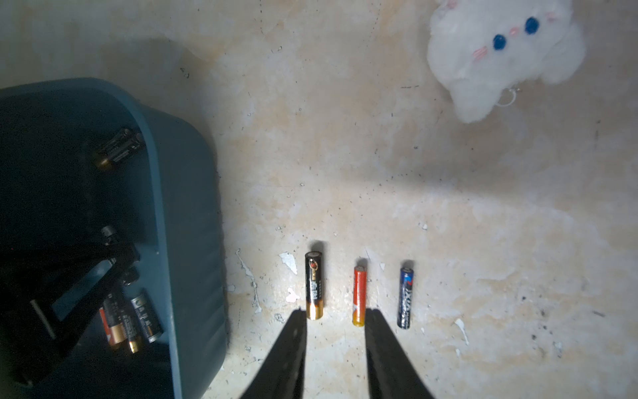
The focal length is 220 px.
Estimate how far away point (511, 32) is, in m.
0.116
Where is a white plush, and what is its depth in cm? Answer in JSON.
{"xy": [500, 52], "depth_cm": 11.9}
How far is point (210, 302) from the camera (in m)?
0.177
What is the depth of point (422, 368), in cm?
17.9
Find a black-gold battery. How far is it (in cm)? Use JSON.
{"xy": [314, 290], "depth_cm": 17.5}
